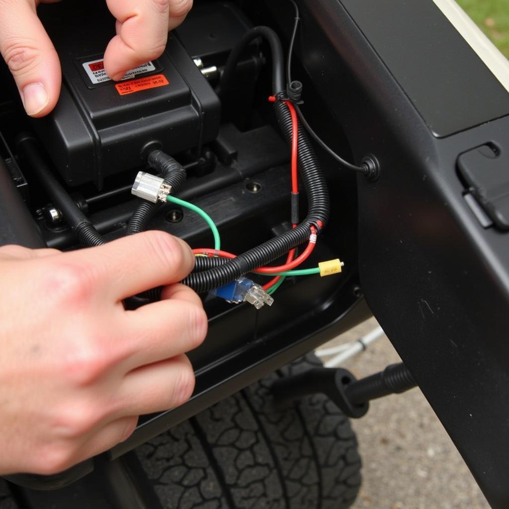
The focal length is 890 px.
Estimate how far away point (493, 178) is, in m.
0.480
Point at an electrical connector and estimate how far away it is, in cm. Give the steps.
Location: (244, 293)
Endpoints: (212, 290), (273, 298)
Apparent size = sqrt((273 - 212)^2 + (298 - 290)^2) = 62 px
True size: about 3.6 cm
Depth = focal length * true size / apparent size = 890 * 3.6 / 62 = 51.7 cm
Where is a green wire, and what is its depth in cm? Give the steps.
Location: (294, 273)
Endpoints: (258, 275), (319, 271)
Apparent size = sqrt((319 - 258)^2 + (275 - 271)^2) = 61 px
True size: about 3.6 cm
Depth = focal length * true size / apparent size = 890 * 3.6 / 61 = 52.5 cm
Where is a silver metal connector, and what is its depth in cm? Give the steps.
Location: (150, 188)
Endpoints: (134, 182), (168, 194)
Apparent size = sqrt((168 - 134)^2 + (194 - 182)^2) = 36 px
True size: about 2.1 cm
Depth = focal length * true size / apparent size = 890 * 2.1 / 36 = 51.9 cm
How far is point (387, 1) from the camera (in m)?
0.536
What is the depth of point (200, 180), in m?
0.586
